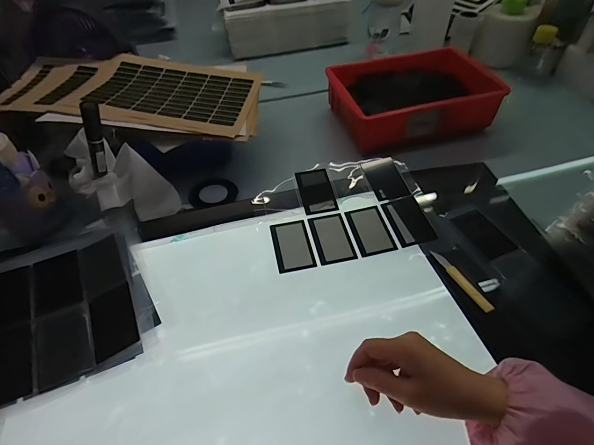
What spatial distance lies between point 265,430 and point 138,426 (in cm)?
12.6

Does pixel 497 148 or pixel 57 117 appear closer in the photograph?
pixel 57 117

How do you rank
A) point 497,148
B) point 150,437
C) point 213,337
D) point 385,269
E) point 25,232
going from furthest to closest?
point 497,148 > point 25,232 > point 385,269 > point 213,337 > point 150,437

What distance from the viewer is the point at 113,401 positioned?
36.0 cm

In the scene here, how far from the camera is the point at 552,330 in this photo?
42.2 cm

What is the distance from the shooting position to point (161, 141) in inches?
20.97

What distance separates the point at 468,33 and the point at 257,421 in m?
0.96

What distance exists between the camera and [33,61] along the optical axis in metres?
0.65

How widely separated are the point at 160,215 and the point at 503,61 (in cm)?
86.8

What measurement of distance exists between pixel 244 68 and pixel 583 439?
68.9cm

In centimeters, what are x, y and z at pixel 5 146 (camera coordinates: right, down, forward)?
(-39.1, -10.2, 46.9)

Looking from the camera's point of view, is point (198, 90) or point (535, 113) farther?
point (535, 113)

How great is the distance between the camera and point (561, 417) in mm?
263

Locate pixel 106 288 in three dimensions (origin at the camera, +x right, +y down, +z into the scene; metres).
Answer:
(-0.238, 0.082, 0.438)

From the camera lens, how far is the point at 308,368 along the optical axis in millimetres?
380

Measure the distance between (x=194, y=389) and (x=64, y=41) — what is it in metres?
0.69

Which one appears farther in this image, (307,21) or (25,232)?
(307,21)

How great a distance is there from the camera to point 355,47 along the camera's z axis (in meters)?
0.94

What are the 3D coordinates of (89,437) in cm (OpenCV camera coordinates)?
(-20.1, 20.8, 33.8)

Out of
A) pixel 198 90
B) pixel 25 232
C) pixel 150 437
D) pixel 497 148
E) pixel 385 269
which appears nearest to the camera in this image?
pixel 150 437

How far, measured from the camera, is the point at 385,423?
1.115 ft

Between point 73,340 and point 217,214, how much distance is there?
241 mm

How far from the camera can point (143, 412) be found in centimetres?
35.3
